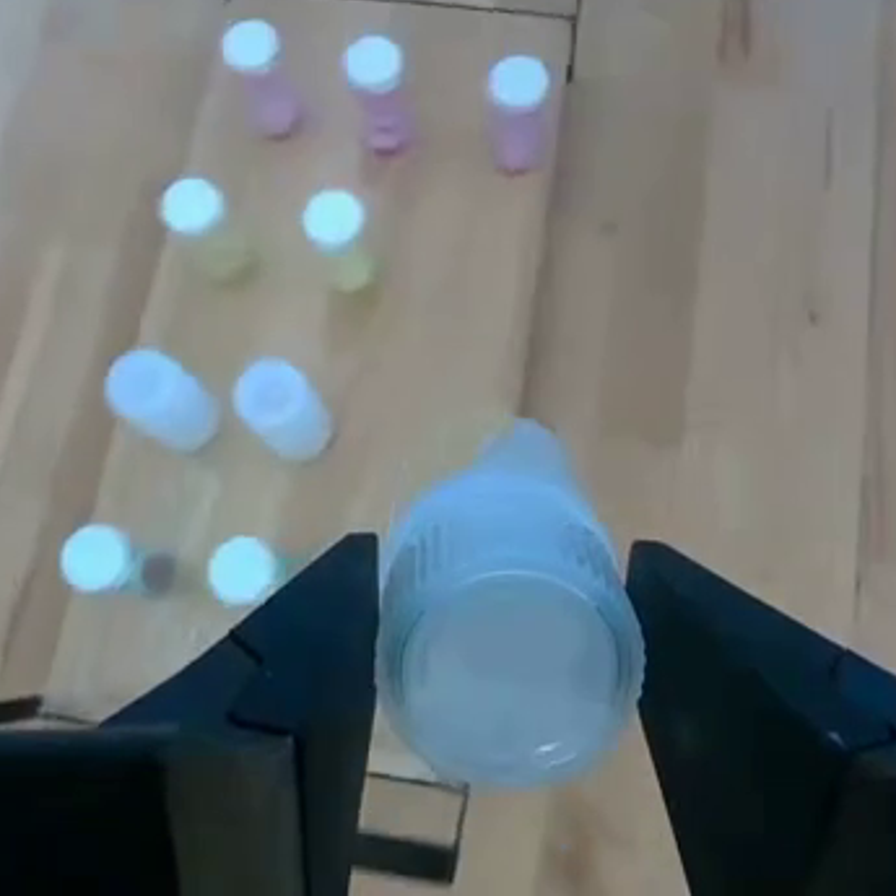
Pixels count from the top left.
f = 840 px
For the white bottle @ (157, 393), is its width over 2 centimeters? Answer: yes
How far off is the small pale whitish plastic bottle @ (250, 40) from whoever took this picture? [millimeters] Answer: 398 millimeters
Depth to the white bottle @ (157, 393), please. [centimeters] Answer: 35.7 centimeters
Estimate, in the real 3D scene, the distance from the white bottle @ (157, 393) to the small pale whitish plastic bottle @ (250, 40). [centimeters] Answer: 17.8 centimeters
